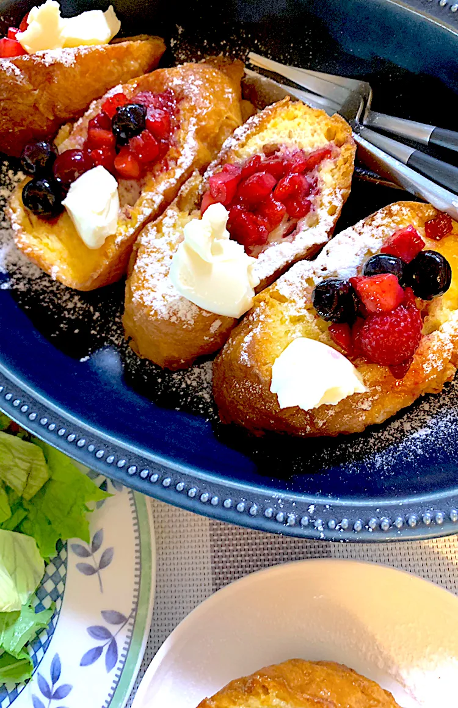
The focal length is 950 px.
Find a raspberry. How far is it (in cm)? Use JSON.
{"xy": [390, 335], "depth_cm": 26.9}
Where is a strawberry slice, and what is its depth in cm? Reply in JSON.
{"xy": [378, 292], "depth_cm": 26.8}
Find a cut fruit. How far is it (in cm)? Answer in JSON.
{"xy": [404, 244], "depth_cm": 28.0}
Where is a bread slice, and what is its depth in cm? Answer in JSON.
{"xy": [161, 238], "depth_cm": 30.0}
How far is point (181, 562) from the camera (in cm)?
32.2
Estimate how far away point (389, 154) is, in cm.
31.6
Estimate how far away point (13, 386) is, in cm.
29.6
